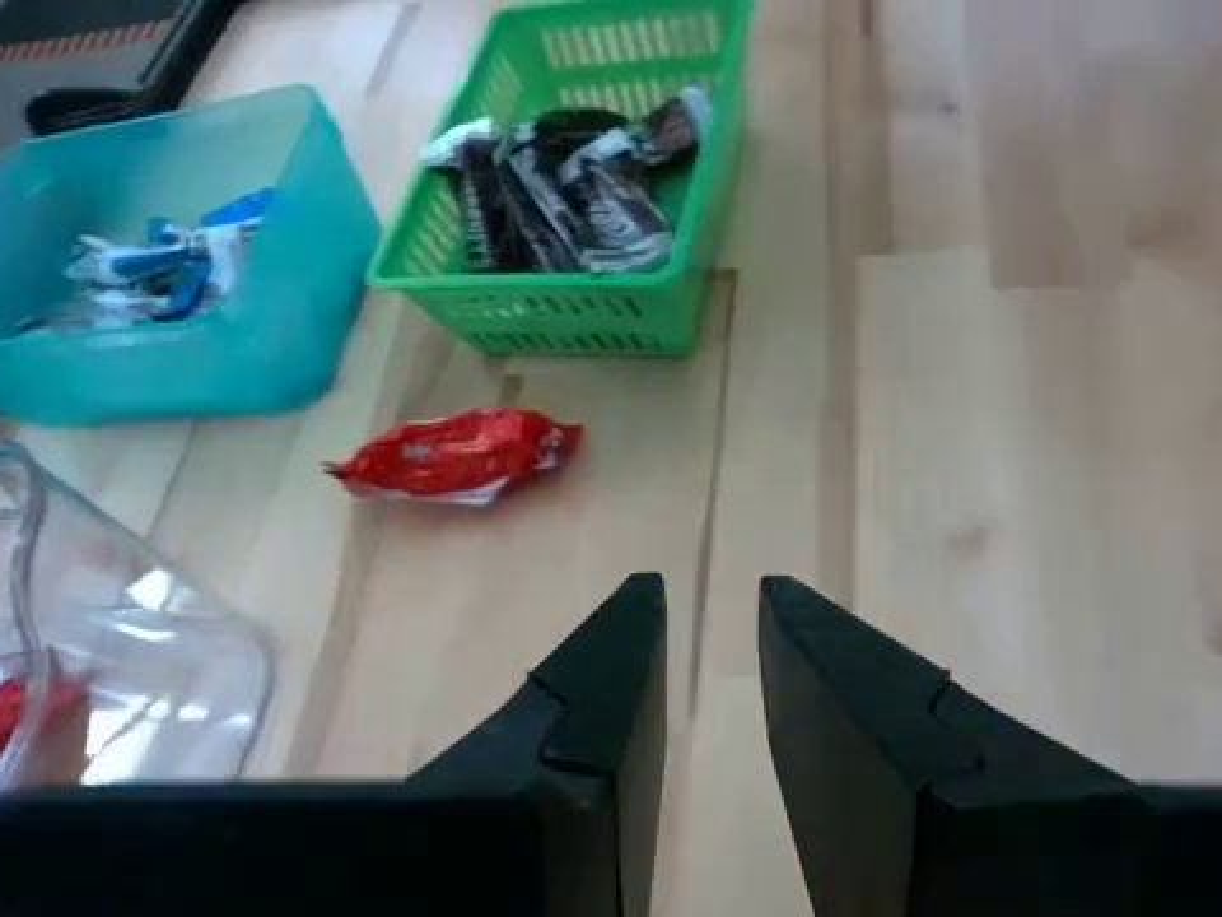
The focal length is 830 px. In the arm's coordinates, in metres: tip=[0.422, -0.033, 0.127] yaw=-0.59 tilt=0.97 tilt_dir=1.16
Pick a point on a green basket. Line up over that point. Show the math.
Green basket: at (612, 52)
Going straight down, the gripper lands at: (807, 809)
Gap right in the image ≈ -0.042 m
Gap up in the image ≈ 0.288 m
Image right, in the arm's axes = (cos(yaw), sin(yaw)) = (cos(-0.59), sin(-0.59)) = (0.831, -0.556)
Image up, in the arm's axes = (-sin(yaw), cos(yaw)) = (0.556, 0.831)
Move = gap right * image right + gap up * image up = -0.042 * (0.831, -0.556) + 0.288 * (0.556, 0.831) = (0.125, 0.263) m
New position = tip + move = (0.422, -0.033) + (0.125, 0.263) = (0.547, 0.230) m
Distance to move = sqrt(0.125^2 + 0.263^2) = 0.291 m
Already lined up (within 0.02 m)? 0.291 >= 0.02, so no
